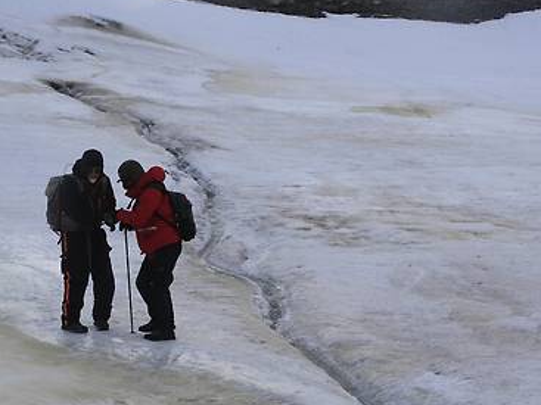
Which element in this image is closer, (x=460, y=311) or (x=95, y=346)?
(x=95, y=346)

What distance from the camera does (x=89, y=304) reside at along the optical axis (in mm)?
11127

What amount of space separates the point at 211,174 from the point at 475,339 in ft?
32.4

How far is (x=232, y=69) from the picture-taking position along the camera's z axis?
33757 mm

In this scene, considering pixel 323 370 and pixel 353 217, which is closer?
pixel 323 370

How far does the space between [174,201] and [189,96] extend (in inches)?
742

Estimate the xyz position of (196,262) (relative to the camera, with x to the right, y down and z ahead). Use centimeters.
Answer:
(-100, 83, 1357)

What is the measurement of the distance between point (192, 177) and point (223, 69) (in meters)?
15.1

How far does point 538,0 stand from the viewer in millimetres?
56173

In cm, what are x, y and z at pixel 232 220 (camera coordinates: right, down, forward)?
(-61, 29, 1589)

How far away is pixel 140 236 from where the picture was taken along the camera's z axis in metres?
9.55

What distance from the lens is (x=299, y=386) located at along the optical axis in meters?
8.62

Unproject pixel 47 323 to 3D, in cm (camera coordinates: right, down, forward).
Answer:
(-223, 122, 1006)

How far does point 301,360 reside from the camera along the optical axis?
9.61 m

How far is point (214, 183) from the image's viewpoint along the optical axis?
1852 centimetres

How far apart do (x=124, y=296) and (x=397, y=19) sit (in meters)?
40.7

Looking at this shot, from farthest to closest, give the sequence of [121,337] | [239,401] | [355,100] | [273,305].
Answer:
[355,100] > [273,305] > [121,337] > [239,401]

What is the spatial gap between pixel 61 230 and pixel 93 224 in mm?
338

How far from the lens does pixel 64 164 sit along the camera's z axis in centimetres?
1904

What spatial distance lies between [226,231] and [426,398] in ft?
23.1

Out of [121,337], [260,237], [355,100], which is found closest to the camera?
[121,337]

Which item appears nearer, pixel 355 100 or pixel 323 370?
pixel 323 370

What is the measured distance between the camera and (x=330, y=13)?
171 ft
